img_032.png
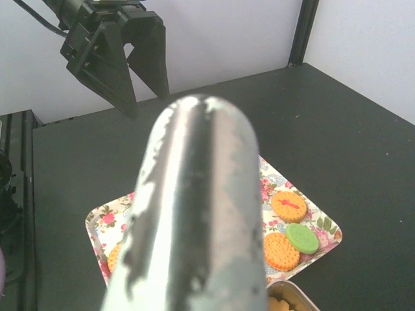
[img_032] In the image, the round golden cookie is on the right.
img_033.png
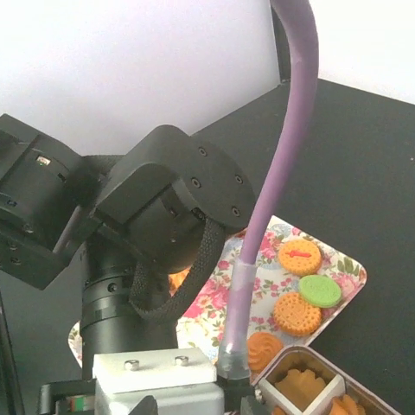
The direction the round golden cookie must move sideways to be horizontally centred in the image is left.
